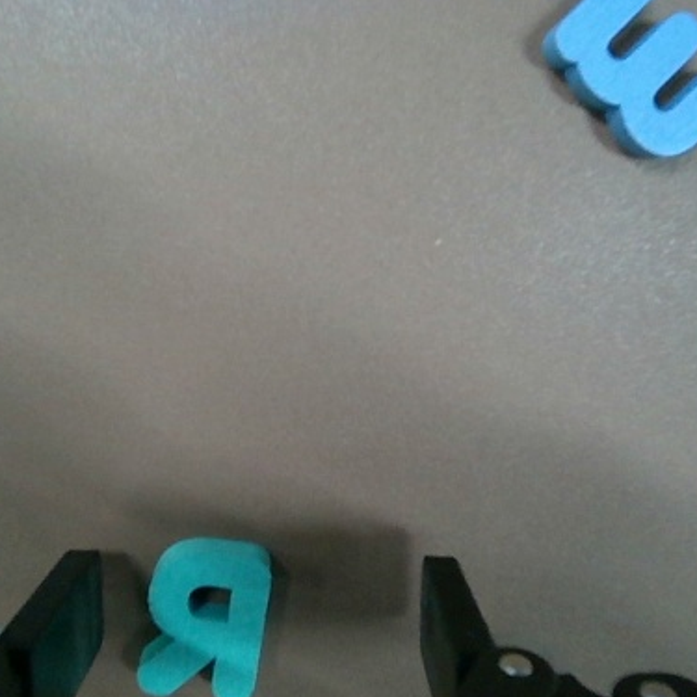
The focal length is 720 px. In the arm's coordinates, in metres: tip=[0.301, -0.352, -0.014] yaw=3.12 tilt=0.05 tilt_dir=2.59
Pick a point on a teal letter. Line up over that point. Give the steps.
Teal letter: at (220, 632)
Spot straight below the gripper: (261, 605)
Error right in the image ≈ -0.008 m
Error up in the image ≈ 0.002 m
Image right, in the arm's axes = (cos(yaw), sin(yaw)) = (cos(3.12), sin(3.12)) = (-1.000, 0.022)
Image up, in the arm's axes = (-sin(yaw), cos(yaw)) = (-0.022, -1.000)
Move = error right * image right + error up * image up = -0.008 * (-1.000, 0.022) + 0.002 * (-0.022, -1.000) = (0.008, -0.002) m
Target = tip + move = (0.301, -0.352) + (0.008, -0.002) = (0.309, -0.354) m
Length of the move = sqrt(0.008^2 + (-0.002)^2) = 0.008 m
Lined up to begin with (within 0.02 m)? 0.008 < 0.02, so yes
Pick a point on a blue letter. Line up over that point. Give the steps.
Blue letter: at (612, 84)
Spot straight below the gripper: (261, 605)
Error right in the image ≈ 0.072 m
Error up in the image ≈ 0.113 m
Image right, in the arm's axes = (cos(yaw), sin(yaw)) = (cos(3.12), sin(3.12)) = (-1.000, 0.022)
Image up, in the arm's axes = (-sin(yaw), cos(yaw)) = (-0.022, -1.000)
Move = error right * image right + error up * image up = 0.072 * (-1.000, 0.022) + 0.113 * (-0.022, -1.000) = (-0.074, -0.111) m
Target = tip + move = (0.301, -0.352) + (-0.074, -0.111) = (0.227, -0.463) m
Length of the move = sqrt((-0.074)^2 + (-0.111)^2) = 0.133 m
Lined up to begin with (within 0.02 m)? 0.133 >= 0.02, so no
